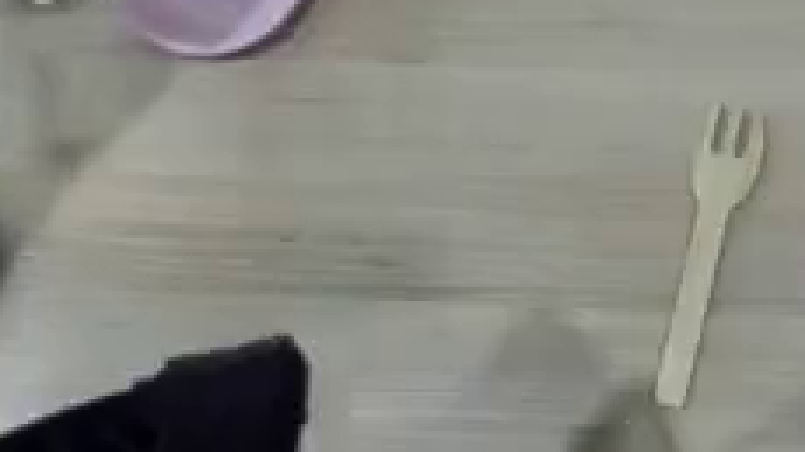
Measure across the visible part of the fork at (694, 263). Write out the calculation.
Actual size ≈ 11.1 cm
Edges: (651, 401), (743, 111)
Size in pixels = sqrt((743 - 651)^2 + (401 - 111)^2) = 304 px
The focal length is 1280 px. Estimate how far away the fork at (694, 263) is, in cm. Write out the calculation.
Depth = focal length * actual size / size in pixels = 1280 * 11.1 / 304 = 46.7 cm
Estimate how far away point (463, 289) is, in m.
0.47
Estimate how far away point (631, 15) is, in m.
0.48
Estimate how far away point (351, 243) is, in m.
0.48
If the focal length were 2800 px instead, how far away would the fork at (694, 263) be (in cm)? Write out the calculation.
Depth = focal length * actual size / size in pixels = 2800 * 11.1 / 304 = 102.2 cm
